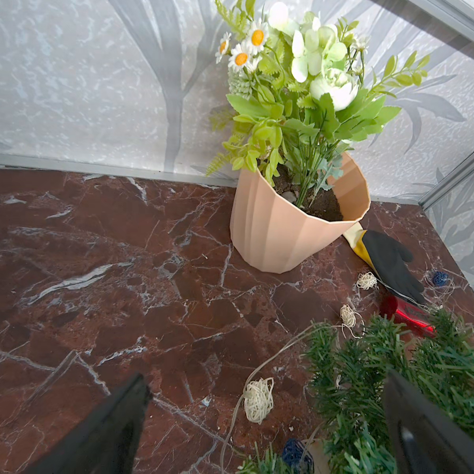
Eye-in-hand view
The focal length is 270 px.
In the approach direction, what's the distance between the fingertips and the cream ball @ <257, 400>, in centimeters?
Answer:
15.8 centimeters
